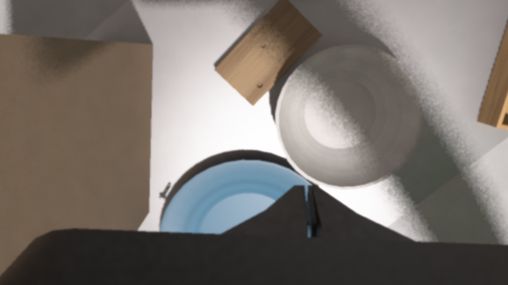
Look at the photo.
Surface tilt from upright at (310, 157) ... 41 degrees
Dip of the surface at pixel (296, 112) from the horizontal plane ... 41 degrees
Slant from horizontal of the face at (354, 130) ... 0 degrees
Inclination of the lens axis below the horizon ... 76 degrees
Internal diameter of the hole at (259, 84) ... 0.6 centimetres
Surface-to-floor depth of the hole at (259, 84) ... 0.4 centimetres
